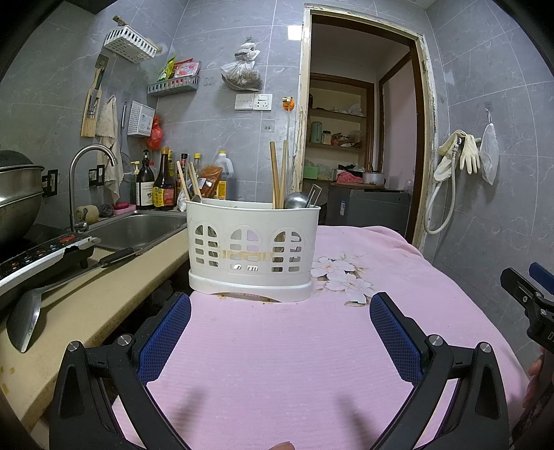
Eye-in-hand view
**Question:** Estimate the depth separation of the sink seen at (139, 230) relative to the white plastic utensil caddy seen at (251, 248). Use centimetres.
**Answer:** The depth gap between the white plastic utensil caddy seen at (251, 248) and the farther sink seen at (139, 230) is 45.5 cm.

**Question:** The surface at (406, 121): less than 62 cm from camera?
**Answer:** no

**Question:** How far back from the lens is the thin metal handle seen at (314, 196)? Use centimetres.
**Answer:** The thin metal handle seen at (314, 196) is at a depth of 30.1 cm.

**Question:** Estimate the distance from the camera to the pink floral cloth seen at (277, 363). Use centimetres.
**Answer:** The pink floral cloth seen at (277, 363) has a depth from the camera of 17.3 cm.

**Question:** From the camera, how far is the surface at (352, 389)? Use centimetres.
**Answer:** The distance from the camera to the surface at (352, 389) is 14.0 cm.

